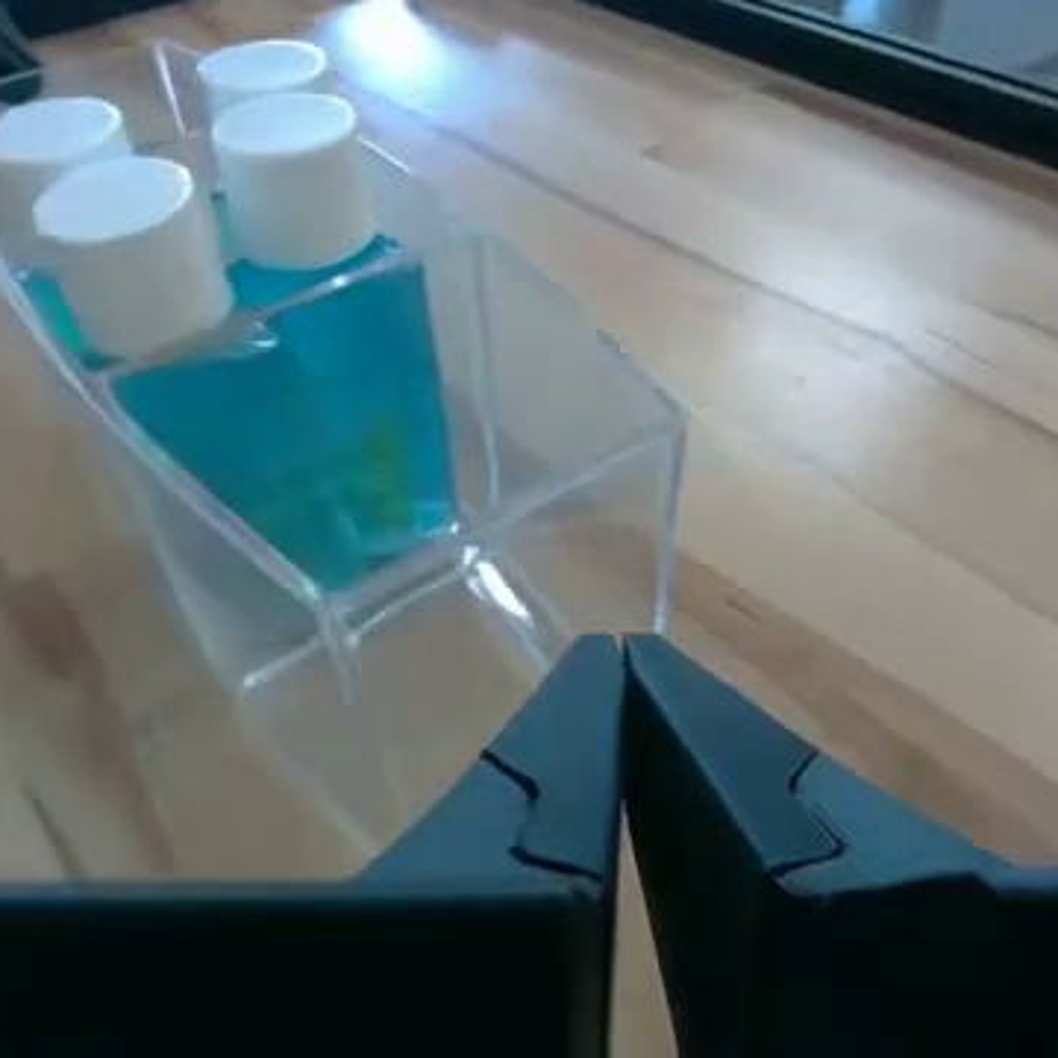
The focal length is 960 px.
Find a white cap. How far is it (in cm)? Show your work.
Pixel: (121, 216)
Edge pixels: (61, 281), (211, 221)
Size in the image = sqrt((211 - 61)^2 + (281 - 221)^2) = 162 px
Actual size: about 2.2 cm
Depth = focal length * actual size / size in the image = 960 * 2.2 / 162 = 13.0 cm
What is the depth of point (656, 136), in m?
0.373
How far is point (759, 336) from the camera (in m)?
0.276
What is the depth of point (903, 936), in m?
0.045
